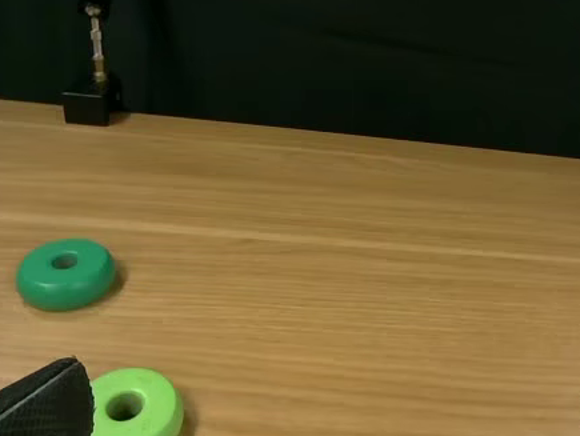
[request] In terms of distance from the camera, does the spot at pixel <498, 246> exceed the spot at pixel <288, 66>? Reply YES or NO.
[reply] NO
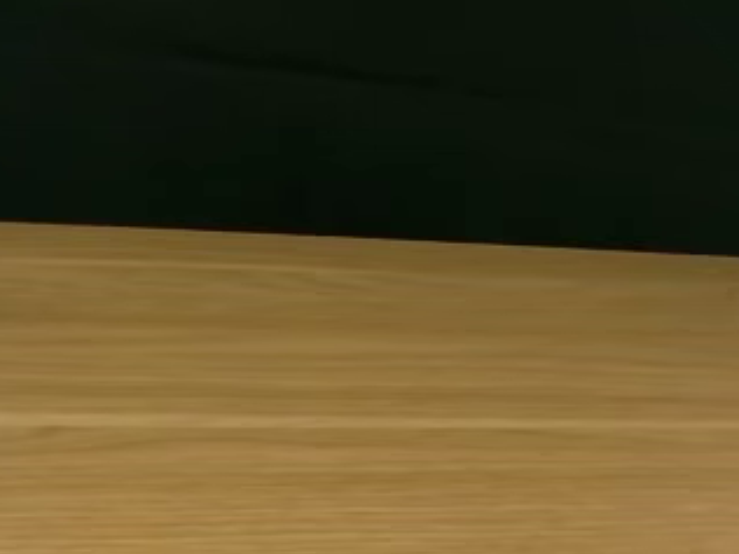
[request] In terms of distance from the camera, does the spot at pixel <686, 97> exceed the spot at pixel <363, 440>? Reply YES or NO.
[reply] YES
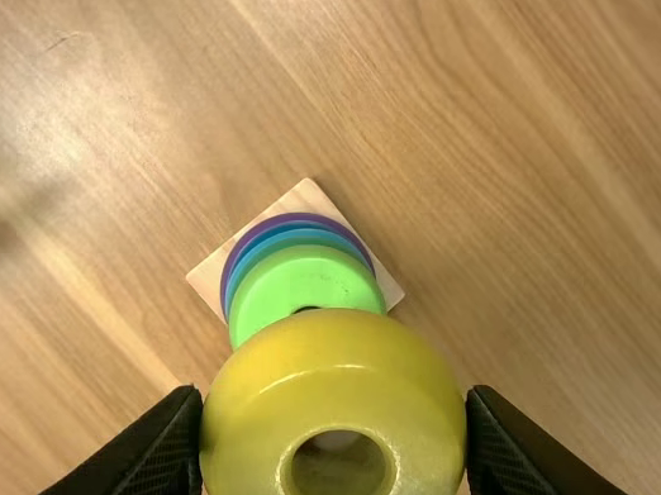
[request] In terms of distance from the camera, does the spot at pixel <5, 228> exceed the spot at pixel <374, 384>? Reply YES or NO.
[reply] YES
